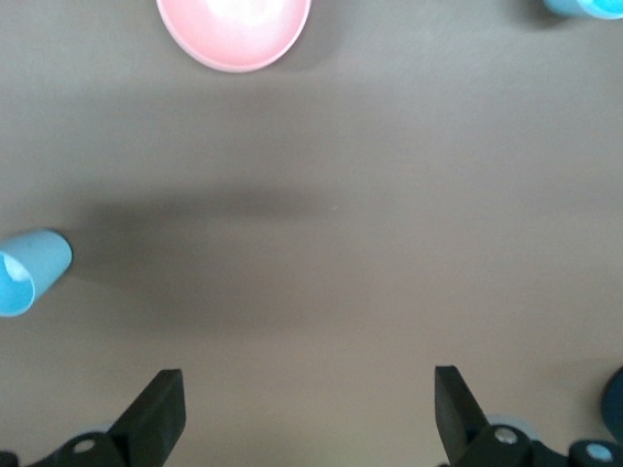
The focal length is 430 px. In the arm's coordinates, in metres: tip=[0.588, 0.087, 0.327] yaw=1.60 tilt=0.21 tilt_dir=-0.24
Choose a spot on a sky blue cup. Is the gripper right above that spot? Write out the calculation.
Sky blue cup: pixel (24, 264)
Where the gripper would land: (343, 178)
Error right in the image ≈ -0.318 m
Error up in the image ≈ -0.068 m
Image right, in the arm's axes = (cos(yaw), sin(yaw)) = (cos(1.60), sin(1.60)) = (-0.029, 1.000)
Image up, in the arm's axes = (-sin(yaw), cos(yaw)) = (-1.000, -0.029)
Move = error right × image right + error up × image up = -0.318 × (-0.029, 1.000) + (-0.068) × (-1.000, -0.029) = (0.077, -0.316) m
Target = tip + move = (0.588, 0.087) + (0.077, -0.316) = (0.665, -0.229) m
Distance to move = √(0.077² + (-0.316)²) = 0.325 m
Lined up (within 0.02 m)? 0.325 ≥ 0.02, so no
